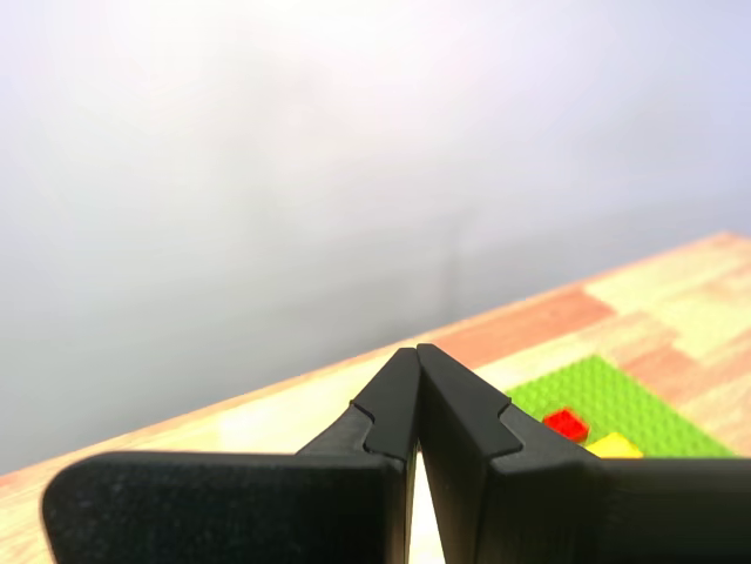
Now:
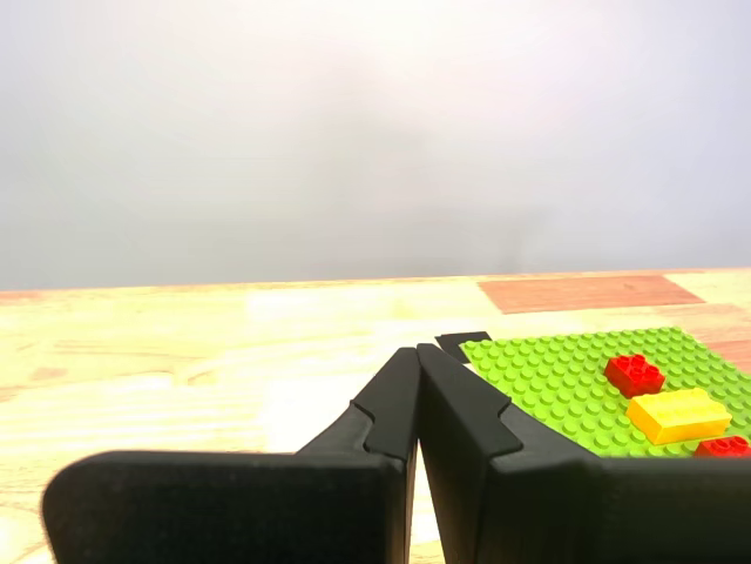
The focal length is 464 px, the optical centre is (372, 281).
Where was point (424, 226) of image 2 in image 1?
[363, 253]
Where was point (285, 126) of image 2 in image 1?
[209, 195]
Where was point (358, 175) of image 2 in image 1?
[290, 223]
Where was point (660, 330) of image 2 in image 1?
[582, 362]
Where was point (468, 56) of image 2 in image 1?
[371, 91]
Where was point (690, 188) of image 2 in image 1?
[597, 161]
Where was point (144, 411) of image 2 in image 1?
out of view
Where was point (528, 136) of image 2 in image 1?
[443, 150]
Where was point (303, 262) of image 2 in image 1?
[256, 314]
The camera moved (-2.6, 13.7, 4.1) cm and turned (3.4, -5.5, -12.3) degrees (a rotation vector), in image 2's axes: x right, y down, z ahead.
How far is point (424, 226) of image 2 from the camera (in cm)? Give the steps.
Same point in image 1: (363, 253)
Lens distortion: small
Corrected for the turn = (363, 253) rotated by (-3.4, 5.5, 12.3) degrees = (410, 284)
Parallax in y = 284 − 226 = 58 px
Pixels from centre = 284 − 281 = 3 px
Depth = (focal length × move down − pixels from centre × move ahead) / parallax = (464 × 13.7 − 3 × 4.1) / 58 = (6356.8 − 12.3) / 58 = 6344.5 / 58 = 109.4 cm
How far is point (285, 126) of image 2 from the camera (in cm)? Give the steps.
Same point in image 1: (209, 195)
Lens distortion: small
Corrected for the turn = (209, 195) rotated by (-3.4, 5.5, 12.3) degrees = (277, 198)
Parallax in y = 198 − 126 = 72 px
Pixels from centre = 198 − 281 = -83 px
Depth = (focal length × move down − pixels from centre × move ahead) / parallax = (464 × 13.7 − (-83) × 4.1) / 72 = (6356.8 − (-340.3)) / 72 = 6697.1 / 72 = 93.0 cm
